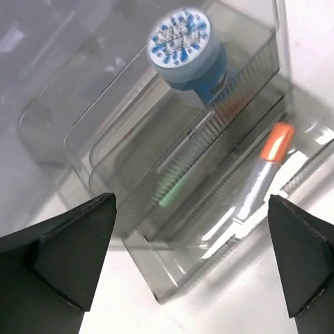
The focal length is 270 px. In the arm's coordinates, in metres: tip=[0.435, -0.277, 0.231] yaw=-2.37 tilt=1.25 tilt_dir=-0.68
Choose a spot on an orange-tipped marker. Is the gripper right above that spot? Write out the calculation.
Orange-tipped marker: at (264, 170)
Where the gripper would land: (253, 237)
Offset right in the picture ~ 0.027 m
Offset up in the picture ~ 0.059 m
Picture right, in the arm's axes = (cos(yaw), sin(yaw)) = (cos(-2.37), sin(-2.37)) = (-0.717, -0.697)
Picture up, in the arm's axes = (-sin(yaw), cos(yaw)) = (0.697, -0.717)
Move = offset right * picture right + offset up * picture up = 0.027 * (-0.717, -0.697) + 0.059 * (0.697, -0.717) = (0.022, -0.061) m
Goal = tip + move = (0.435, -0.277) + (0.022, -0.061) = (0.457, -0.338) m
Distance to move = sqrt(0.022**2 + (-0.061)**2) = 0.065 m
Lined up (within 0.02 m)? 0.065 >= 0.02, so no
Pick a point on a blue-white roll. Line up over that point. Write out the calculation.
Blue-white roll: at (185, 42)
Where the gripper would land: (253, 237)
Offset right in the picture ~ -0.017 m
Offset up in the picture ~ 0.139 m
Picture right, in the arm's axes = (cos(yaw), sin(yaw)) = (cos(-2.37), sin(-2.37)) = (-0.717, -0.697)
Picture up, in the arm's axes = (-sin(yaw), cos(yaw)) = (0.697, -0.717)
Move = offset right * picture right + offset up * picture up = -0.017 * (-0.717, -0.697) + 0.139 * (0.697, -0.717) = (0.109, -0.088) m
Goal = tip + move = (0.435, -0.277) + (0.109, -0.088) = (0.544, -0.365) m
Distance to move = sqrt(0.109**2 + (-0.088)**2) = 0.140 m
Lined up already (within 0.02 m)? 0.140 >= 0.02, so no
